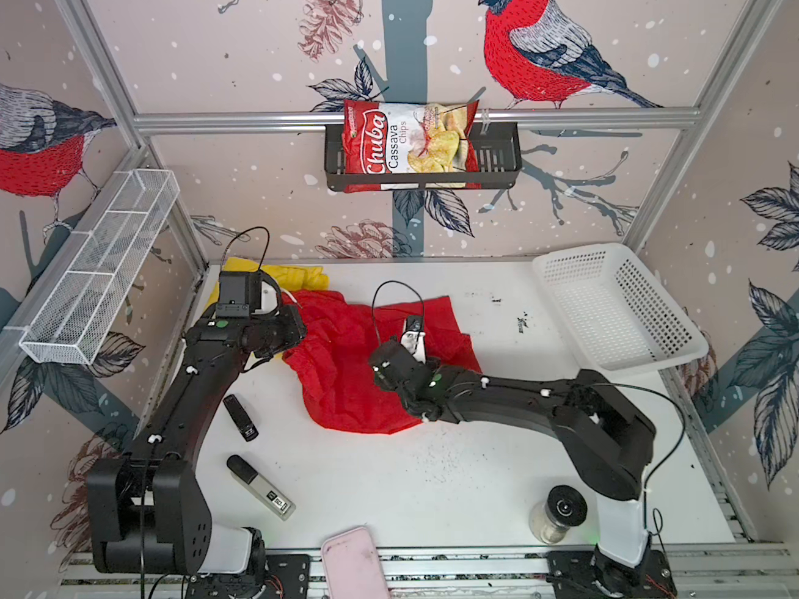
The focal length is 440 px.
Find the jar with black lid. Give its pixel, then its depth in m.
(564, 507), 0.713 m
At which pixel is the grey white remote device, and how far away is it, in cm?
(277, 501), 79.8 cm
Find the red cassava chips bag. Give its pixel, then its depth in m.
(379, 137), 0.908 m
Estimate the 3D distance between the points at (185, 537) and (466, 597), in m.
0.519
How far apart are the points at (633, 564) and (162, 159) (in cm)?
119.8
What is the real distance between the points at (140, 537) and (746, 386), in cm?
102.4
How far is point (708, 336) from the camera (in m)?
0.954
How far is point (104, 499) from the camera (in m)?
0.418
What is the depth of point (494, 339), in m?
1.074
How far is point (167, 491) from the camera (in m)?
0.416
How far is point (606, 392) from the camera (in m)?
0.524
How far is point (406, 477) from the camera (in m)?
0.860
